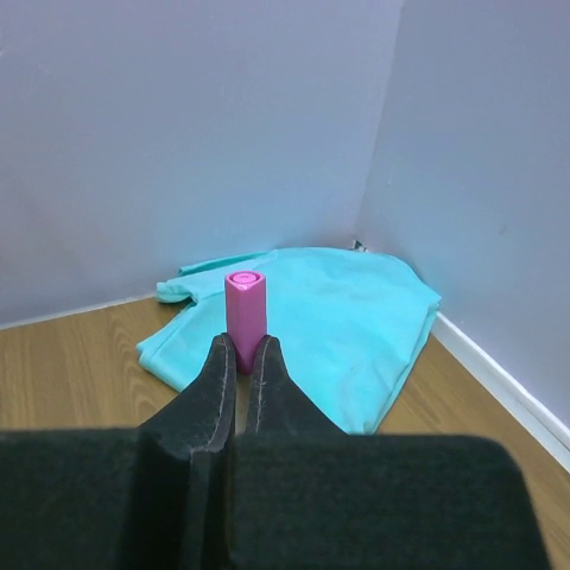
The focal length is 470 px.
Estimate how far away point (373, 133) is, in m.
0.59
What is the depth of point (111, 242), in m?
0.52
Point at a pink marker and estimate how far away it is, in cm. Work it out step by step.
Pixel: (244, 285)
Edge pixels: (227, 323), (266, 321)
Apparent span = √((266 - 227)² + (323 - 321)²) = 39 px
Actual span ≈ 1.1 cm
Depth = focal length × actual span / apparent span = 470 × 1.1 / 39 = 13.3 cm
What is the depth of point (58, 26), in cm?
38.3
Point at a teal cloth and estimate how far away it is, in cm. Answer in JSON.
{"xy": [352, 314], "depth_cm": 51.1}
